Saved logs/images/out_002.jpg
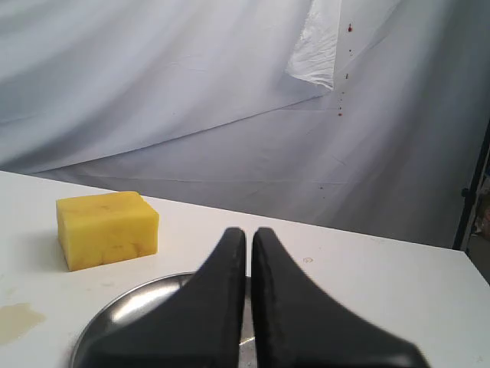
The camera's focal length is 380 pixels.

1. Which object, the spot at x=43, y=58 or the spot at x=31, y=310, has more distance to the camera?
the spot at x=43, y=58
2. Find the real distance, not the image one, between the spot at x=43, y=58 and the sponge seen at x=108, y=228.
0.92 m
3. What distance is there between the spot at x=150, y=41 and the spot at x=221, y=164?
0.44 m
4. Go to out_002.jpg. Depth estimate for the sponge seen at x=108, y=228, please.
0.51 m
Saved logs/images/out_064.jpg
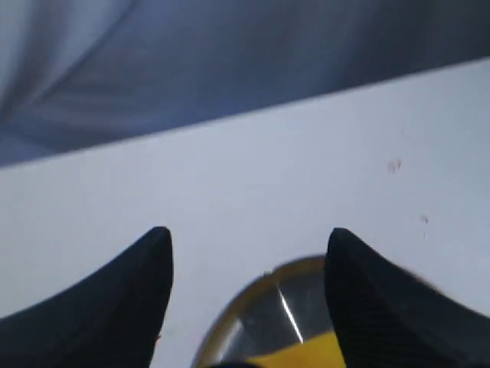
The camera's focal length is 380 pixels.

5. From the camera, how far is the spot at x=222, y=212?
0.46 m
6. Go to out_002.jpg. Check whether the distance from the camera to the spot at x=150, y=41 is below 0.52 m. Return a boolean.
false
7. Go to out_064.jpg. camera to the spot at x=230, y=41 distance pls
0.61 m
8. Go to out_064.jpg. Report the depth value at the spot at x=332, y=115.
0.50 m
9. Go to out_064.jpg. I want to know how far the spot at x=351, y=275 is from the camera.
0.09 m
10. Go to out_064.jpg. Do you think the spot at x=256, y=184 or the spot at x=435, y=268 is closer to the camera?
the spot at x=435, y=268
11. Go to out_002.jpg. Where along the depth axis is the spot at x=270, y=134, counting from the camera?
1.22 m
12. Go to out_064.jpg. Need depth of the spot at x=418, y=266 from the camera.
0.35 m
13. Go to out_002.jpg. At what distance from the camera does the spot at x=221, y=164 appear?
1.26 m
